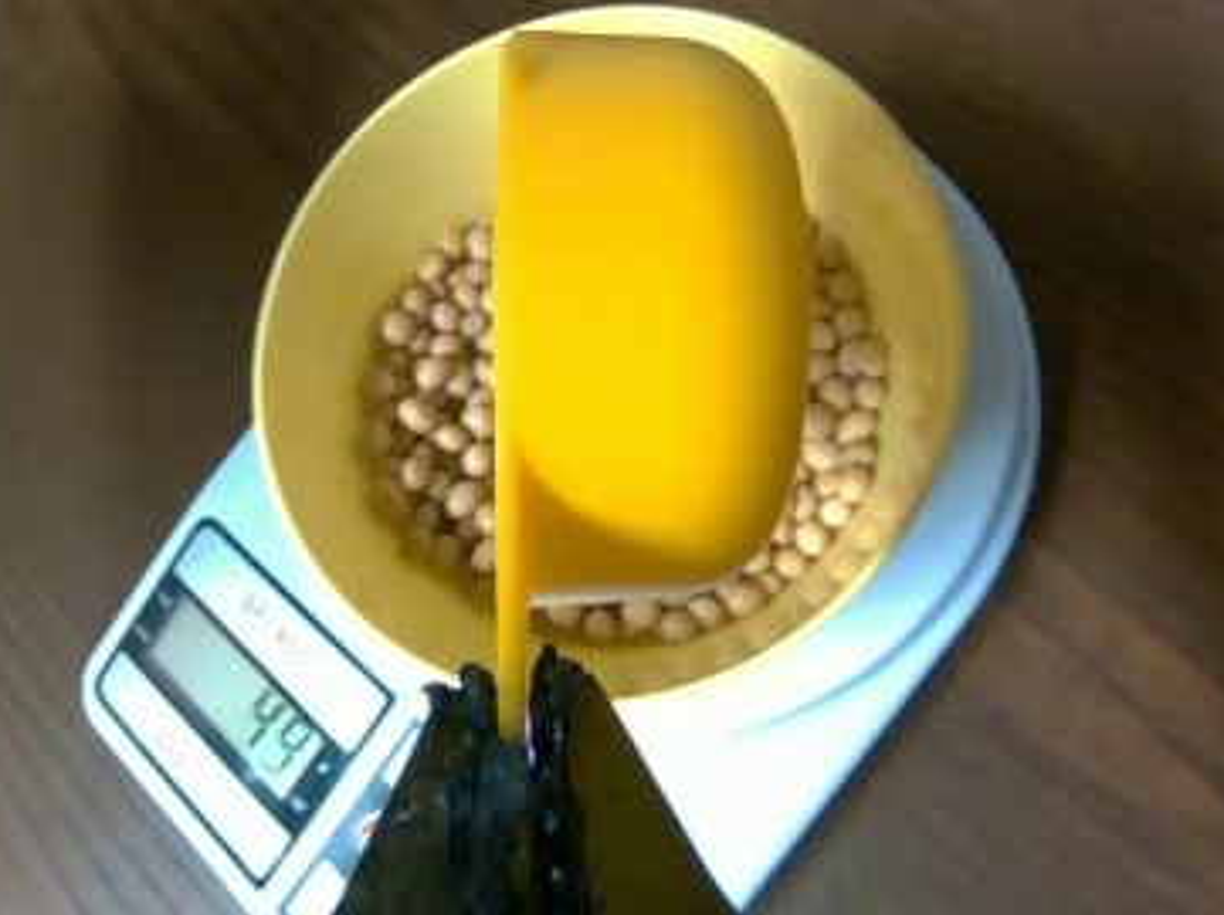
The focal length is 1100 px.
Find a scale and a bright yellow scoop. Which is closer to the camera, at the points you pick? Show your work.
Scale: pixel (252, 699), depth ≈ 25.6 cm
Bright yellow scoop: pixel (652, 259), depth ≈ 9.9 cm
Comparison: 9.9 < 25.6
Closer: bright yellow scoop
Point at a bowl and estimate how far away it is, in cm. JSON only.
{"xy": [405, 184], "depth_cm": 21.5}
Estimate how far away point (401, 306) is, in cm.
22.5
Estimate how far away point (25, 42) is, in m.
0.369
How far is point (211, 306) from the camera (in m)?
0.313
